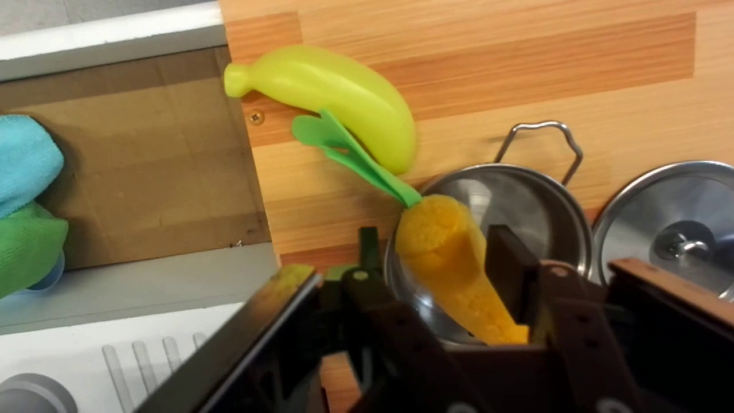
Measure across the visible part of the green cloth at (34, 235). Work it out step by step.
True size ≈ 5.9 cm
Opposite edges: (34, 202), (34, 283)
Size in the image = 283 - 202 = 81 px
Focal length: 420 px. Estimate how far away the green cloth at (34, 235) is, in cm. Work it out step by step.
Depth = focal length * true size / size in the image = 420 * 5.9 / 81 = 30.6 cm
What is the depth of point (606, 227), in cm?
23.0
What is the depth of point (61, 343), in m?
0.255
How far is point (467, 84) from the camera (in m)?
0.217
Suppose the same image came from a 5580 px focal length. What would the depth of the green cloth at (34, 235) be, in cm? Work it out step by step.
Depth = focal length * true size / size in the image = 5580 * 5.9 / 81 = 406.4 cm
